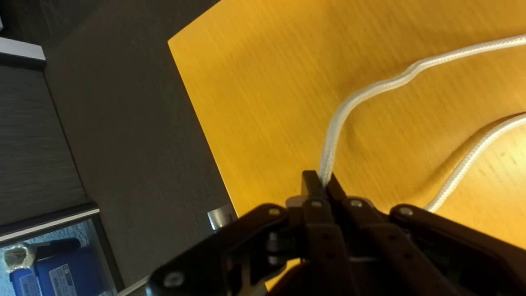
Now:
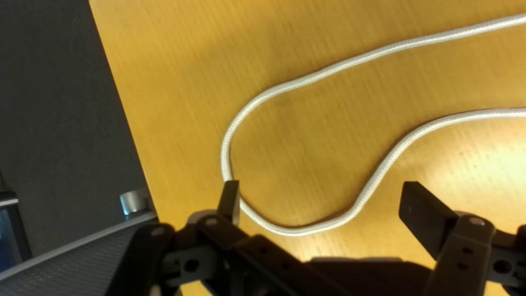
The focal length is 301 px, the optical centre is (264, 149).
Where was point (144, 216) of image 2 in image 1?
hidden
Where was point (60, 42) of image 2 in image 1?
[122, 65]
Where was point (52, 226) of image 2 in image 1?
[129, 232]
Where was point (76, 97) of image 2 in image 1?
[139, 113]
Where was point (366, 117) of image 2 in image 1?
[444, 127]
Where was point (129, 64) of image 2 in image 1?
[206, 96]
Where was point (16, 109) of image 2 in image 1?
[91, 130]
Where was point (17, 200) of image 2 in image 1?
[98, 210]
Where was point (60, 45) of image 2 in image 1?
[122, 68]
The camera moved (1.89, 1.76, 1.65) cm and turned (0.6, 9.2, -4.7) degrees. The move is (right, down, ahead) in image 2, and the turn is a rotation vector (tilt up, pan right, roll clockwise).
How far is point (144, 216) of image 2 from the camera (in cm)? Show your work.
Same point in image 1: hidden, so can't triangulate
Depth ≈ 24.5 cm
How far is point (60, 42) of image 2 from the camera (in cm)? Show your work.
Same point in image 1: (122, 65)
Lens distortion: small
With the camera's turn undone = (122, 65) rotated by (-0.6, -9.2, 4.7) degrees = (66, 46)
Shift in x = 66 - 60 = 6 px, too small to triangulate
Depth ≈ 143.9 cm
